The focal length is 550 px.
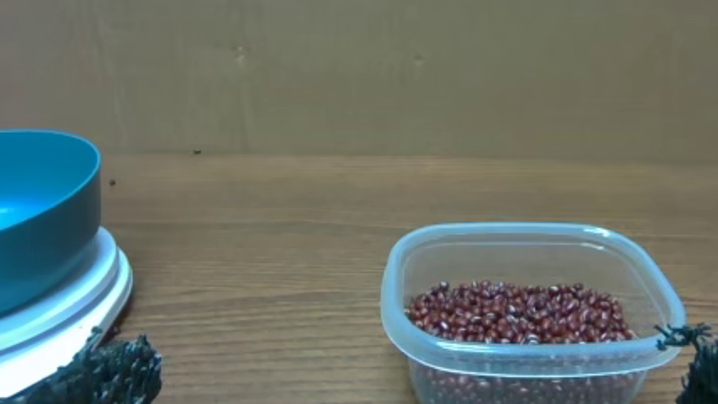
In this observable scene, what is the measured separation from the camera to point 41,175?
430mm

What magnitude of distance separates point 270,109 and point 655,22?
422 millimetres

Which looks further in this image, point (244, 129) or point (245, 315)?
point (244, 129)

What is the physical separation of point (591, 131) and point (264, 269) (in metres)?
0.387

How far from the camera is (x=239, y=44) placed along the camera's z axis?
0.587 meters

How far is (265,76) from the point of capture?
1.971ft

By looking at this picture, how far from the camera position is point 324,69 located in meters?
0.589

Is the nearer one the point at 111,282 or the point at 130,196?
the point at 111,282

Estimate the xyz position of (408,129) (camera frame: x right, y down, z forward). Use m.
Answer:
(0.057, -0.082, 0.611)

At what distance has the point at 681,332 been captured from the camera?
25.6cm

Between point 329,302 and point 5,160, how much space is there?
0.848 ft

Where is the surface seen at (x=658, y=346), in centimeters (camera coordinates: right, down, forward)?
(14.2, 6.9, 24.6)

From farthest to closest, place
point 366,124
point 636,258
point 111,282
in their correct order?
point 366,124 > point 111,282 > point 636,258

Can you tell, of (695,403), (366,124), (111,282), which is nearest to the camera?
(695,403)

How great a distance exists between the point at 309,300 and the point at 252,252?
84 millimetres

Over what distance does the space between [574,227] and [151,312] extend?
0.296 meters

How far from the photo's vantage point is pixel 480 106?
0.588 metres

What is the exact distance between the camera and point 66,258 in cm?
35.4

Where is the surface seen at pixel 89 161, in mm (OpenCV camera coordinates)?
(-182, -28, 395)

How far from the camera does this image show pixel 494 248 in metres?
0.348

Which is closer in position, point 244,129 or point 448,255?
point 448,255

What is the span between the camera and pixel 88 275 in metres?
0.377

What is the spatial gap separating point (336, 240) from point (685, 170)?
0.402m
